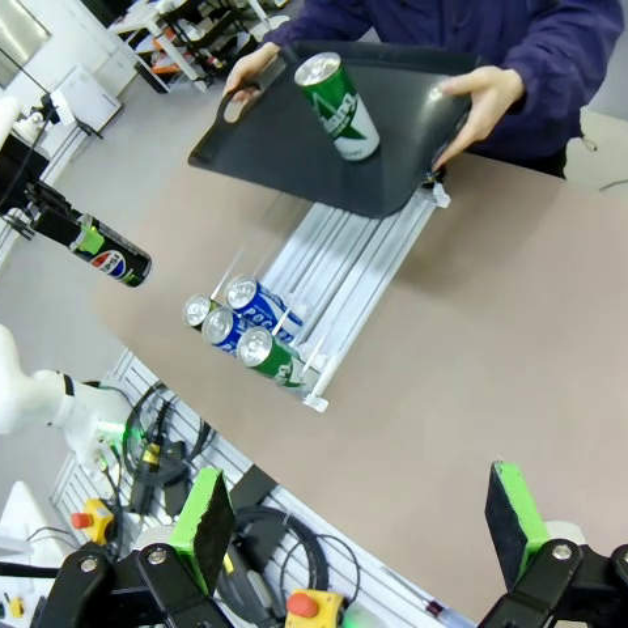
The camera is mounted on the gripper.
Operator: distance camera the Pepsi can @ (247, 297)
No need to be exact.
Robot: 60 cm
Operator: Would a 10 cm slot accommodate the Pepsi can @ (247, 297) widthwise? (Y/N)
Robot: Y
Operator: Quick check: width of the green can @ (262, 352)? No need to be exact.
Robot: 5 cm
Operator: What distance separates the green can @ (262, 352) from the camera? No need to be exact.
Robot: 56 cm
